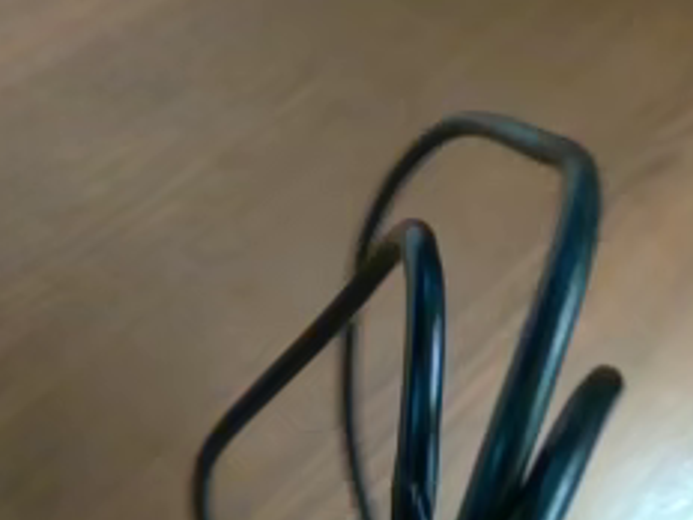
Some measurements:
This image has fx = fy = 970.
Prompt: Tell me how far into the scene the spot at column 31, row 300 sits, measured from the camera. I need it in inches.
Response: 17.3

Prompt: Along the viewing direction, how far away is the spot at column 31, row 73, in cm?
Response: 50.1

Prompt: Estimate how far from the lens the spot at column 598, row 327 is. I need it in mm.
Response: 518

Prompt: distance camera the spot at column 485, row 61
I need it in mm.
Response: 597

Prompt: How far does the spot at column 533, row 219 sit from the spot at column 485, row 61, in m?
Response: 0.114

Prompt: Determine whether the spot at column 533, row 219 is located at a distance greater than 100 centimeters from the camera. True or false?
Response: False.

